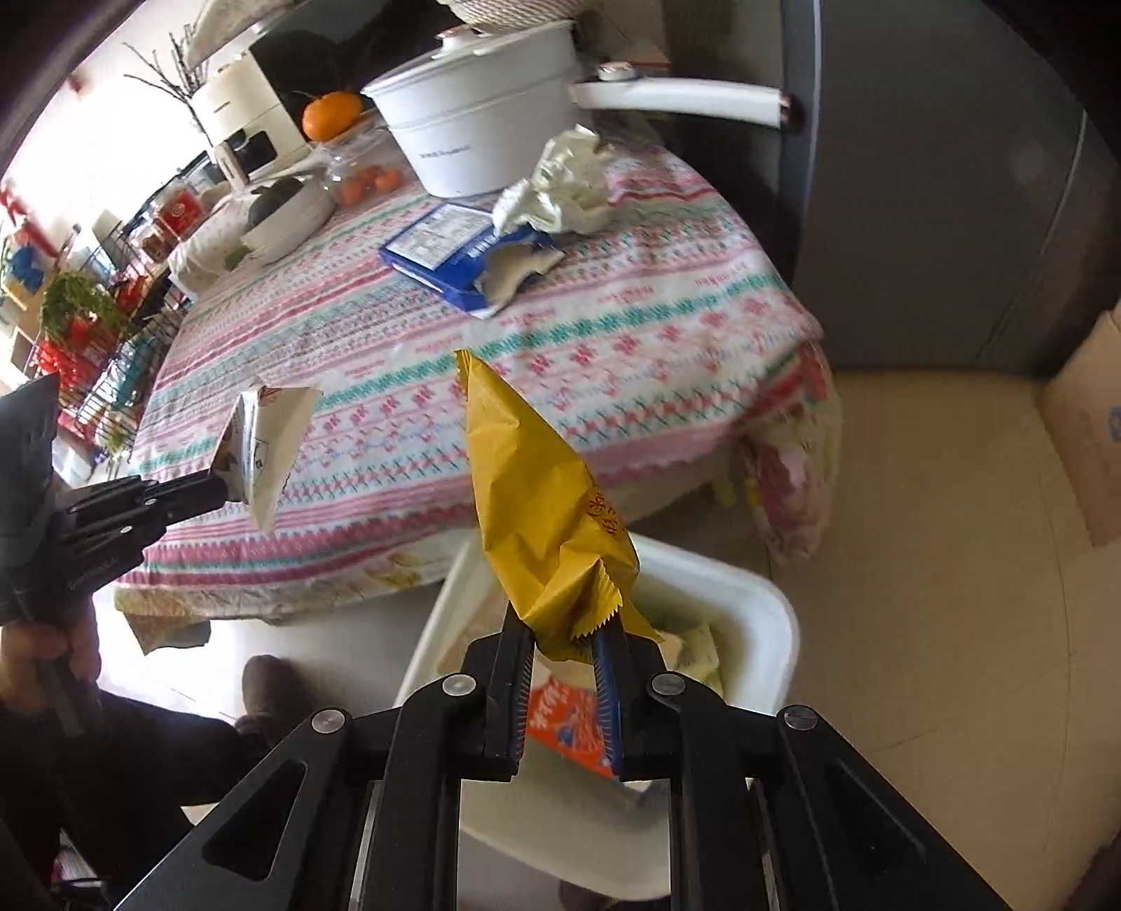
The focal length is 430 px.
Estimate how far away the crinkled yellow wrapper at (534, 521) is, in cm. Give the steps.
Actual size ≈ 3.5 cm
Opposite edges: (483, 548), (600, 489)
Size in pixels = √((600 − 483)² + (548 − 489)²) = 131 px
Depth = focal length × actual size ÷ size in pixels = 430 × 3.5 ÷ 131 = 11.5 cm
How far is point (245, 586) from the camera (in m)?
0.296
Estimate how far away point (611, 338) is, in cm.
26.2
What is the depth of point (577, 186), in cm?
28.1
